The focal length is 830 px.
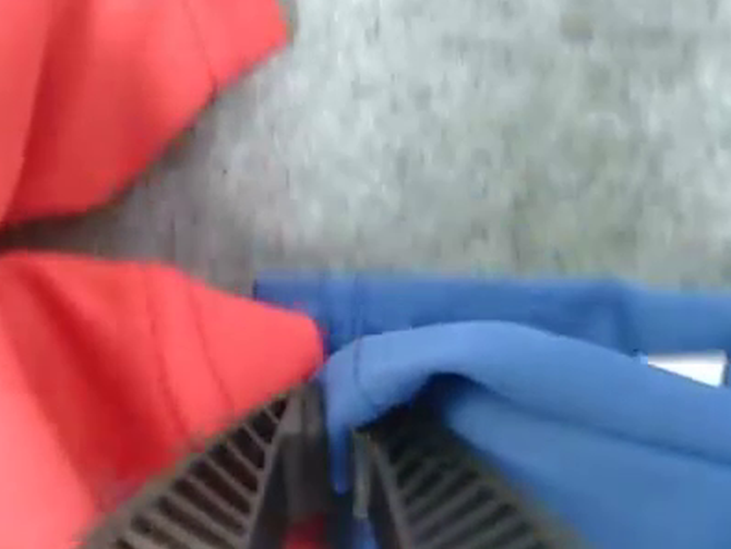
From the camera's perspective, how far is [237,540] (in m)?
0.096

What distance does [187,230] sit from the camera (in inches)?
6.50

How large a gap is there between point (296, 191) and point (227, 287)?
0.077 feet

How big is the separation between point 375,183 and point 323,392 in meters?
0.048

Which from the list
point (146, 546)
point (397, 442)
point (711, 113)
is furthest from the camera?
point (711, 113)

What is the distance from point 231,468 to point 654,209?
89 mm

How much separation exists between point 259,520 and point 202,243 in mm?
75

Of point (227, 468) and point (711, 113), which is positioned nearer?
point (227, 468)

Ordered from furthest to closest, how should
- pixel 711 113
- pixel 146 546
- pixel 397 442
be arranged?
pixel 711 113 > pixel 397 442 > pixel 146 546

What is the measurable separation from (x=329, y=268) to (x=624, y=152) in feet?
0.193

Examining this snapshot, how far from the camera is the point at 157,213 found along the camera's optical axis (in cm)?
16.6

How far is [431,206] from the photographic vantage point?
0.517ft

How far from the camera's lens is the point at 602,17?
155mm

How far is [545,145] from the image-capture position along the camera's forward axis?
155mm

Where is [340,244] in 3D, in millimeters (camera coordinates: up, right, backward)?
(6, -5, -160)

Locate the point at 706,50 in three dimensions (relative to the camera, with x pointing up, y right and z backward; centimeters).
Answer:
(4.1, 6.2, -15.2)

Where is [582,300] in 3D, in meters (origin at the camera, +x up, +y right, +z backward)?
(-0.004, 0.035, -0.135)

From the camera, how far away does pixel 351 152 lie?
16.1 centimetres

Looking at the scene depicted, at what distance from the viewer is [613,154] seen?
153 mm

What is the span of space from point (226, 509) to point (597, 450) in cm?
6.1

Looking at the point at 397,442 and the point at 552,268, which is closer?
the point at 397,442

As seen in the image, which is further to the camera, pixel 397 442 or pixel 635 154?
pixel 635 154

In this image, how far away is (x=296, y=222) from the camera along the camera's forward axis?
16.2 centimetres
